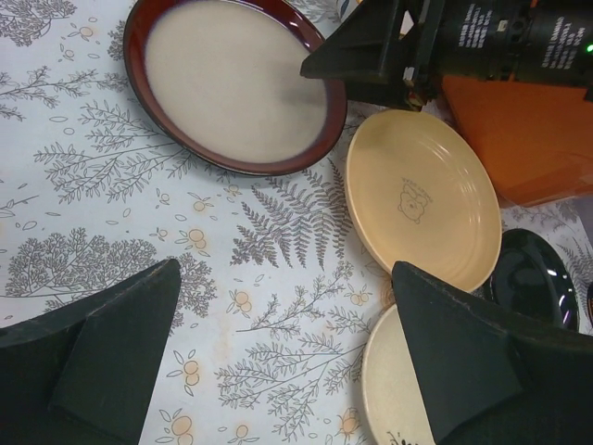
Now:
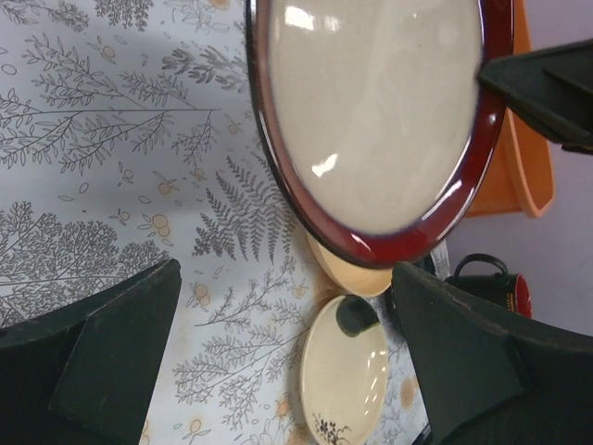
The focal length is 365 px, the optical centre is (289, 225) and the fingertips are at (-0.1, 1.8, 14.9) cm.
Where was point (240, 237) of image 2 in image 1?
[282, 245]
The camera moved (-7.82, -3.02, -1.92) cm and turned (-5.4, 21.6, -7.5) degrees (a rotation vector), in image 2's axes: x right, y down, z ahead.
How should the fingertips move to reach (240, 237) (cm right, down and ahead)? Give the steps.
Match in image 1: (282, 245)
Lens distortion: small
Without the rotation = (282, 245) rotated by (5.4, -21.6, 7.5) degrees = (136, 200)
Parallax in x = 136 − 240 = -104 px
Pixels from centre = 136 − 289 = -153 px
Depth = (focal length × move right − pixels from centre × move ahead) ÷ parallax = (365 × (-7.82) − (-153) × (-1.92)) ÷ (-104) = (-2854.3 − 293.76) ÷ (-104) = -3148.06 ÷ (-104) = 30.3 cm
Right of the camera = (x − centre x) × depth ÷ focal length = (240 − 289) × 30.3 ÷ 365 = -4.1 cm
Down from the camera = (y − centre y) × depth ÷ focal length = (237 − 225) × 30.3 ÷ 365 = 1.0 cm
Offset = (right, down, depth) − fingertips = (-4.1, 1.0, 30.3) − (-0.1, 1.8, 14.9) = (-4.0, -0.8, 15.4) cm
If I closed now, would that point be between the fingertips? no
